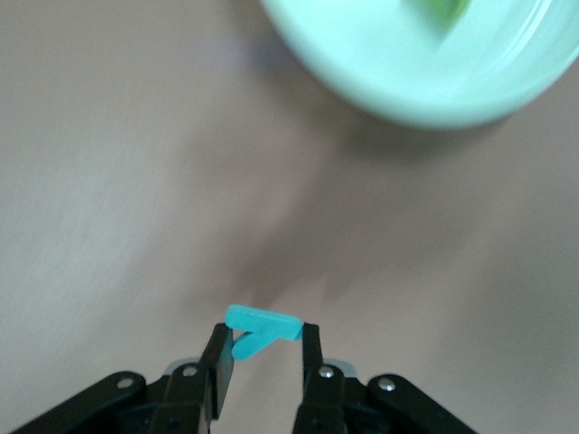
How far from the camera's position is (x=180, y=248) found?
0.603 feet

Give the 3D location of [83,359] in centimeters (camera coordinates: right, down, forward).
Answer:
(-11.0, 7.4, 18.3)

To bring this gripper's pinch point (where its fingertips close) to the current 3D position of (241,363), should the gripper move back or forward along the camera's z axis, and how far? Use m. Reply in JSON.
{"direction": "forward", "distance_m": 0.035}

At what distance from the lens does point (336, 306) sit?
0.204 m

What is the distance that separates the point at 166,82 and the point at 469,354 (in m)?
0.241

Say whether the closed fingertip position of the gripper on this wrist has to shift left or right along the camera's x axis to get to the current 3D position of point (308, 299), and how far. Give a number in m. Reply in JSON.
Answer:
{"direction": "right", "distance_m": 0.021}

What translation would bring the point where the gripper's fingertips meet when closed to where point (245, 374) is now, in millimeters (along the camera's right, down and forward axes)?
(-16, 30, 36)

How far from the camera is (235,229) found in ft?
0.615

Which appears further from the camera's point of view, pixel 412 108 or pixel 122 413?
pixel 412 108

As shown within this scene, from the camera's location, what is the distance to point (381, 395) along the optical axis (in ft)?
0.341

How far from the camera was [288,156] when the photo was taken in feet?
0.612

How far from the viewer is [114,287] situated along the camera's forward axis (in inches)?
7.12

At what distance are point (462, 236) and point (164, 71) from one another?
19.0 cm

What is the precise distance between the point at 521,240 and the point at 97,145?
25.0 centimetres

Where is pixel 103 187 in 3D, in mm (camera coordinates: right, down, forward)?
(-94, -15, 173)

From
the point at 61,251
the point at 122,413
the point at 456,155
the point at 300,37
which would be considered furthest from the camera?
the point at 456,155

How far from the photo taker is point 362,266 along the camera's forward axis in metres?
0.203

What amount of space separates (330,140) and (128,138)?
10.3 cm

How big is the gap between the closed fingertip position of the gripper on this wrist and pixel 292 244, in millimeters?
56

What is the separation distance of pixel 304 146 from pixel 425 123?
6.5 centimetres

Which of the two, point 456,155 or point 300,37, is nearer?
point 300,37

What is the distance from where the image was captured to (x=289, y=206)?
7.51 inches

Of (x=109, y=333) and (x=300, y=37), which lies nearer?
(x=300, y=37)

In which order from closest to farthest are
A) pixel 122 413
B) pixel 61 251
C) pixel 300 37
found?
1. pixel 122 413
2. pixel 300 37
3. pixel 61 251

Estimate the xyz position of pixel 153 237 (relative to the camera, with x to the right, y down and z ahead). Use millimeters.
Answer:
(-72, 10, 181)

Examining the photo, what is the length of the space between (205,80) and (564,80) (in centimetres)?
21.1

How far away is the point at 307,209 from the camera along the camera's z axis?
193 millimetres
